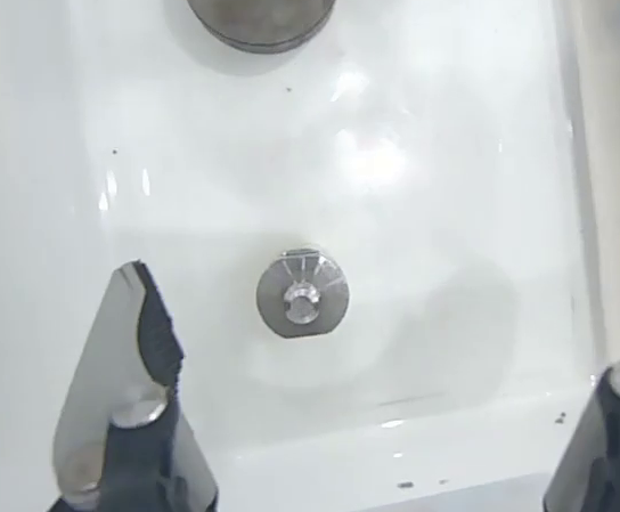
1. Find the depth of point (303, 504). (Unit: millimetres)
201
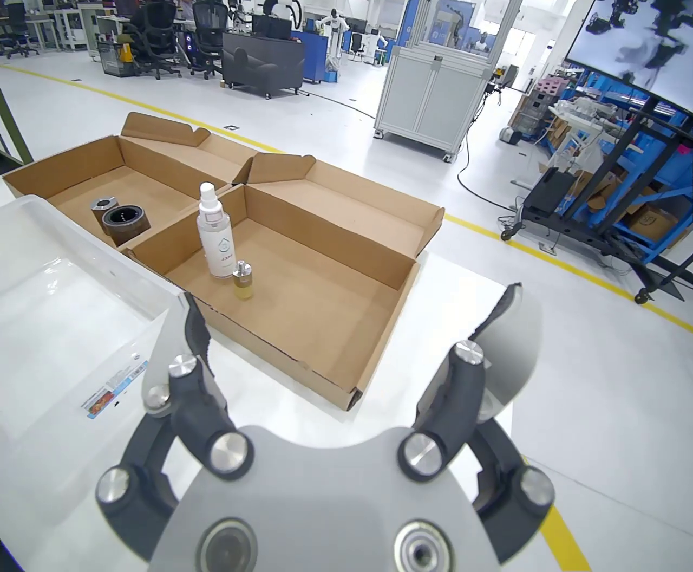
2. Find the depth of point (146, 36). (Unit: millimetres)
3064
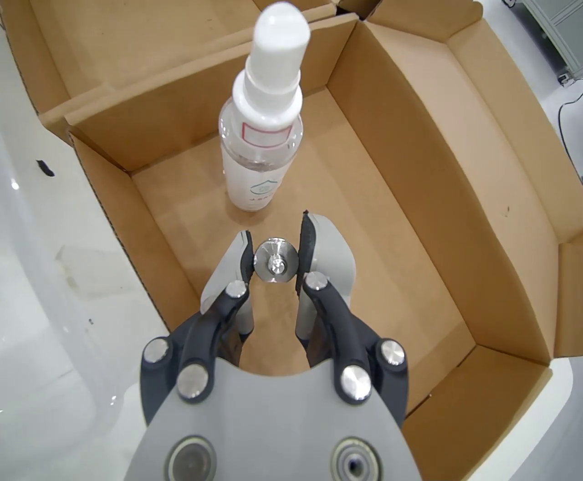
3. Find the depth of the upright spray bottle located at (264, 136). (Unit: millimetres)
85
